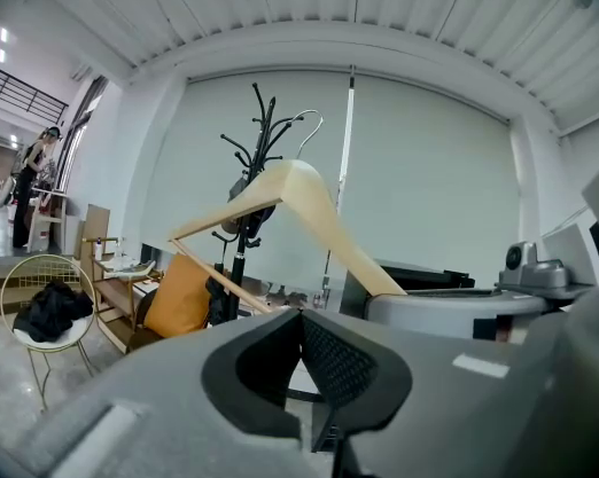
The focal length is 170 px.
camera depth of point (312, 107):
114.2 cm.
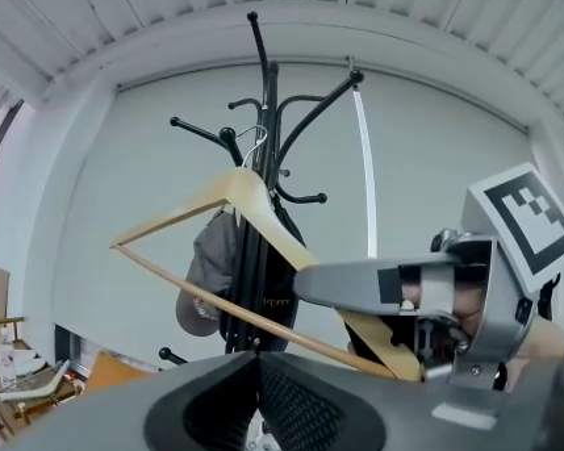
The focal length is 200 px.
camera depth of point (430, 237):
80.9 cm.
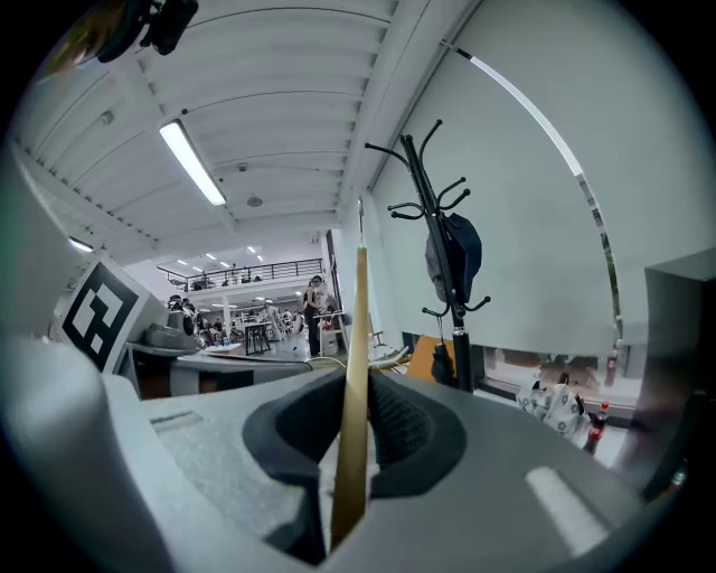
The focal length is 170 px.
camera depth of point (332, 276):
371.6 cm.
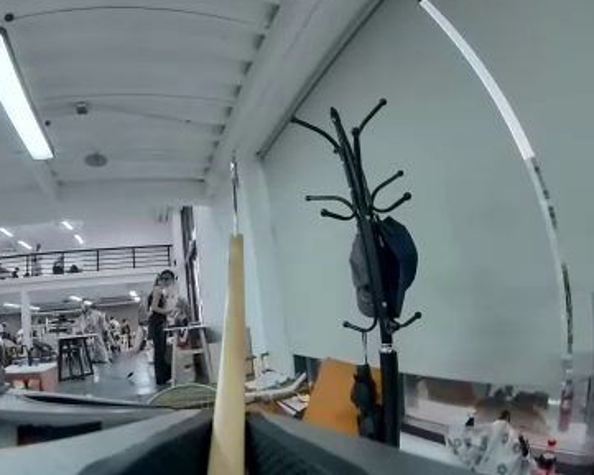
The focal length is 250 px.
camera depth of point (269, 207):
228.7 cm.
